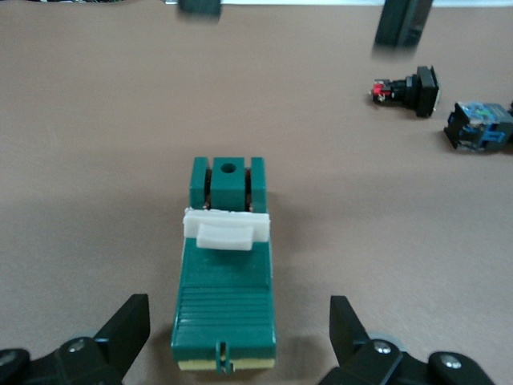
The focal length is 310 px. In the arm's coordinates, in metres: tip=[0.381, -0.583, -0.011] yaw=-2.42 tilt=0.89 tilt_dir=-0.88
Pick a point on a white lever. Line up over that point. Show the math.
White lever: at (228, 229)
Spot straight below the gripper: (239, 313)
Gap right in the picture: about -0.004 m
Gap up in the picture: about 0.013 m
Picture right, in the arm's axes = (cos(yaw), sin(yaw)) = (cos(-2.42), sin(-2.42)) = (-0.751, -0.661)
Picture up, in the arm's axes = (-sin(yaw), cos(yaw)) = (0.661, -0.751)
Move = gap right * picture right + gap up * picture up = -0.004 * (-0.751, -0.661) + 0.013 * (0.661, -0.751) = (0.012, -0.007) m
Target = tip + move = (0.381, -0.583) + (0.012, -0.007) = (0.393, -0.590) m
Distance to move = sqrt(0.012^2 + (-0.007)^2) = 0.014 m
Lined up before the move (within 0.02 m)? 0.014 < 0.02, so yes
